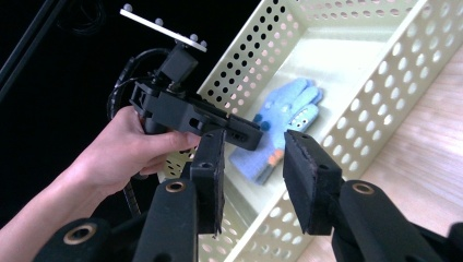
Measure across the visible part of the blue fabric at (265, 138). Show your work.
Real size ≈ 13.7 cm
Opposite edges: (240, 171), (311, 82)
Size in pixels = √((311 − 240)² + (171 − 82)²) = 114 px
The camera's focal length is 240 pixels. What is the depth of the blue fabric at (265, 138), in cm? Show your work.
Distance from the camera = focal length × real size ÷ size in pixels = 240 × 13.7 ÷ 114 = 28.8 cm
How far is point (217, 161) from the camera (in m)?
0.078
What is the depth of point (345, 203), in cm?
6.2
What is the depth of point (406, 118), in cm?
19.7
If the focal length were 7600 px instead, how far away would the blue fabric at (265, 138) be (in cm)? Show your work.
Distance from the camera = focal length × real size ÷ size in pixels = 7600 × 13.7 ÷ 114 = 913.3 cm
